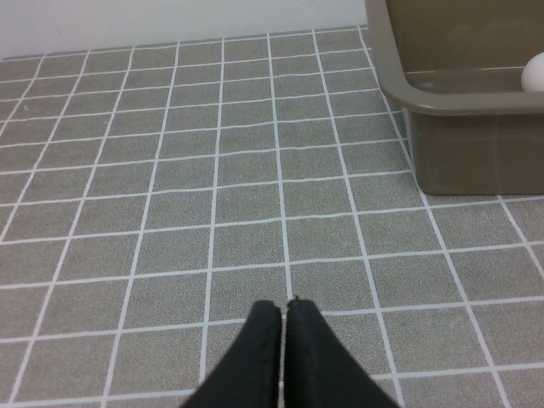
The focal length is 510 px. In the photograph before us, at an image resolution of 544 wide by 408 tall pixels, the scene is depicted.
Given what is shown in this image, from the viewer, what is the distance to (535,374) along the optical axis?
242mm

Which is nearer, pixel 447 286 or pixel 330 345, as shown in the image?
pixel 330 345

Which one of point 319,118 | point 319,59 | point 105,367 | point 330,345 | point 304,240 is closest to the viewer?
point 330,345

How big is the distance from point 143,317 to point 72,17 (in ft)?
1.24

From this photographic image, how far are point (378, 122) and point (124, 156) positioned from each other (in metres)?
0.20

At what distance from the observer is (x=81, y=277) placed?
306 mm

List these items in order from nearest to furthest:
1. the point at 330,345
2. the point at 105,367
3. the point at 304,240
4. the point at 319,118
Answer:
1. the point at 330,345
2. the point at 105,367
3. the point at 304,240
4. the point at 319,118

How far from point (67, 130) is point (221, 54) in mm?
176

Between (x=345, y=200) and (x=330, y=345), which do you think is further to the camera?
(x=345, y=200)

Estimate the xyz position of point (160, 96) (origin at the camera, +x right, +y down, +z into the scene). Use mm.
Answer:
(-101, -97, 466)

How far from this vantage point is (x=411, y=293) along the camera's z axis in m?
0.28

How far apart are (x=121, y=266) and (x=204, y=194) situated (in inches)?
3.11

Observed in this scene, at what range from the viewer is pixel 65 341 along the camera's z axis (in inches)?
10.73

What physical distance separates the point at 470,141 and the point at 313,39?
0.954ft

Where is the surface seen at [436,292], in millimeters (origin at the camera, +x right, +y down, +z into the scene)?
(91, 49, 283)

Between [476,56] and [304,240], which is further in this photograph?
[476,56]

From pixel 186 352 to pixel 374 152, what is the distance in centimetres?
20.6

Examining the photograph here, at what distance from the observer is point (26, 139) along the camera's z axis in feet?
1.39

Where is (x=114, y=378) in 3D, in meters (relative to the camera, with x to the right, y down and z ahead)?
(-0.078, 0.087, 0.254)

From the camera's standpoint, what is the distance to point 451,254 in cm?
30.3

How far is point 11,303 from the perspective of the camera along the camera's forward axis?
0.29m

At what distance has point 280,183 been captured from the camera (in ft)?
1.19

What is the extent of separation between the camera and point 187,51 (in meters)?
0.53
